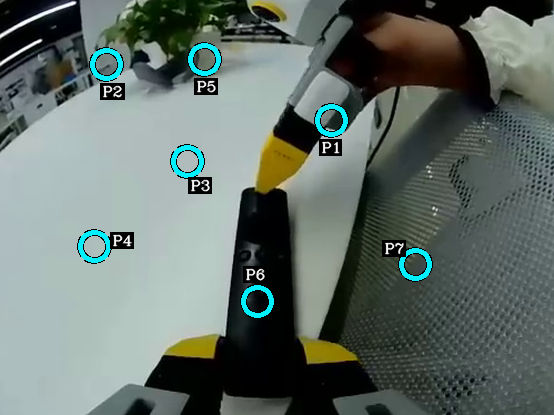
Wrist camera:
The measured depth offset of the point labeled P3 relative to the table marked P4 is 8.6 centimetres.
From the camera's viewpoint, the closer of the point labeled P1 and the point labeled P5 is the point labeled P1.
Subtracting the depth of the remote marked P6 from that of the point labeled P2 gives 180.5 centimetres.
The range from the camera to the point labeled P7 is 13.2 centimetres.
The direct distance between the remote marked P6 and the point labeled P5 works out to 63.8 centimetres.
